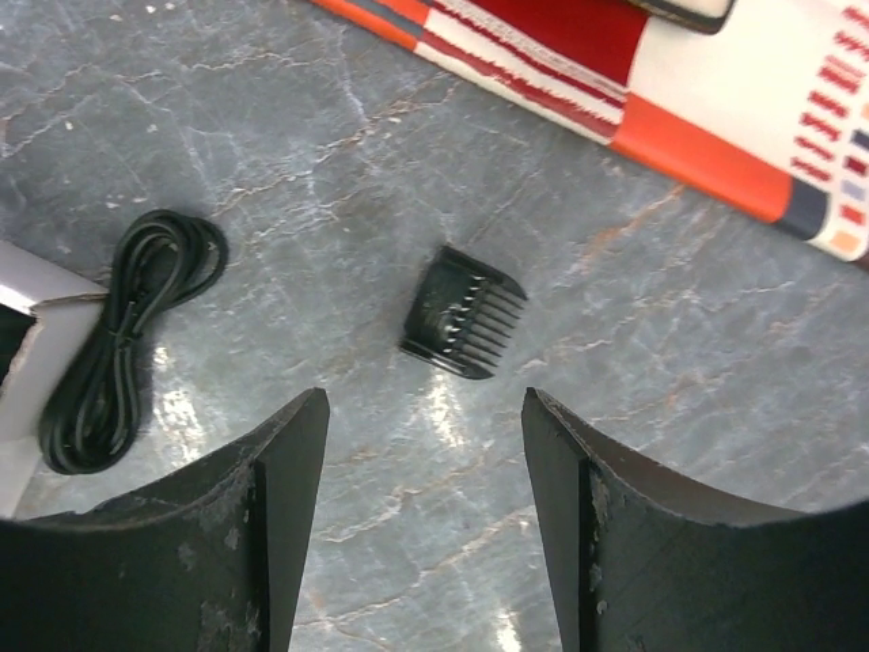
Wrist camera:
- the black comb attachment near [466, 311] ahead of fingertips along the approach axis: 7 centimeters.
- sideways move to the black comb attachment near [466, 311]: 2 centimeters right.
